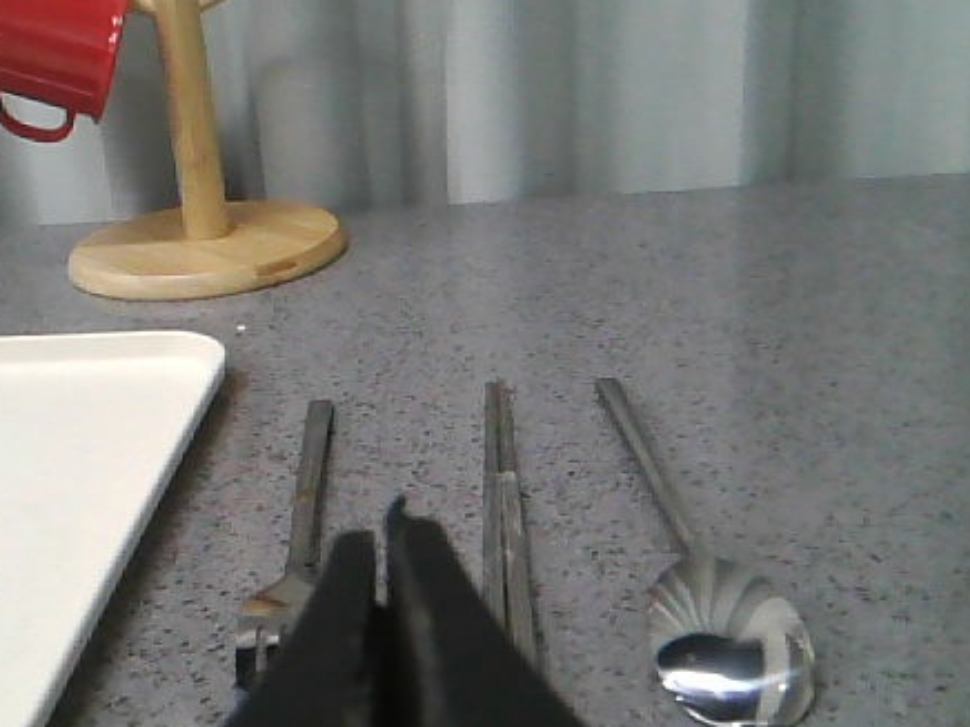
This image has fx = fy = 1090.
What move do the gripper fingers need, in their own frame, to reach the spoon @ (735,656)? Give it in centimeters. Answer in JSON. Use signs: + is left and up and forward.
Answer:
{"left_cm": -7.9, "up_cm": -9.0, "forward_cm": 10.7}
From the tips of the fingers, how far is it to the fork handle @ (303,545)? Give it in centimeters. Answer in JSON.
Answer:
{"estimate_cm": 20.6}
